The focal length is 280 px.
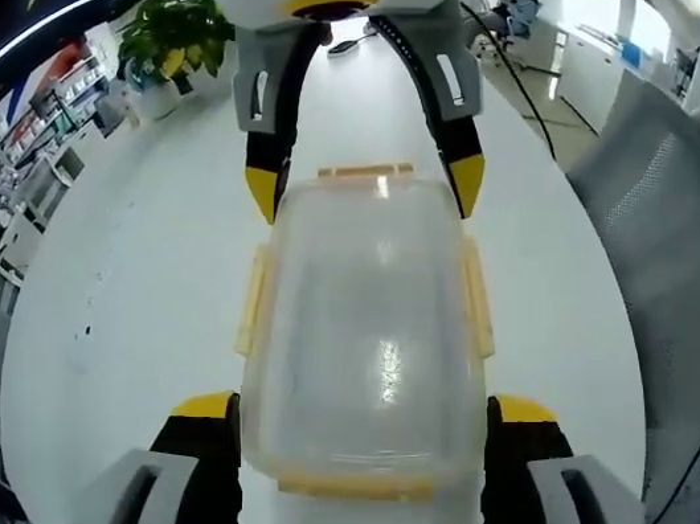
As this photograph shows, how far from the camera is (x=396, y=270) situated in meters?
0.17

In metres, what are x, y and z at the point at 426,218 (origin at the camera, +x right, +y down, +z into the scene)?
(0.052, -0.029, 0.184)

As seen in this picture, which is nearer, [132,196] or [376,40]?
[132,196]

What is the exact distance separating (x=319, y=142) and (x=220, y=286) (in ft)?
0.69

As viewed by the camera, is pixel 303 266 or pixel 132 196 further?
pixel 132 196

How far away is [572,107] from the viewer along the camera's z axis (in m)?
1.66

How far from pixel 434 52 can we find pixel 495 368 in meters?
0.19

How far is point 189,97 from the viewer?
58.4cm

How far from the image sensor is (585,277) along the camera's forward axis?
0.18m

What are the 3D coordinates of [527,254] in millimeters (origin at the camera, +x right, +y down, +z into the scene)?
(152, -7, 206)

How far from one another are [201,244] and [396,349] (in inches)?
9.01

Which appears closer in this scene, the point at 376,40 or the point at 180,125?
the point at 180,125

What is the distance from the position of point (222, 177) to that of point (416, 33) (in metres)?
0.30

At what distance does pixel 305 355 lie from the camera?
15.1cm

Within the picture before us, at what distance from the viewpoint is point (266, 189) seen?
156 mm

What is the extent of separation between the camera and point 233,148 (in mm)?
361

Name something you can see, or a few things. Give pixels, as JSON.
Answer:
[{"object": "white table", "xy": [118, 271]}, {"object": "clear plastic food container", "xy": [365, 324]}, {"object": "potted plant", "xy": [177, 39]}]

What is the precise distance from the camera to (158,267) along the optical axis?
0.26 metres
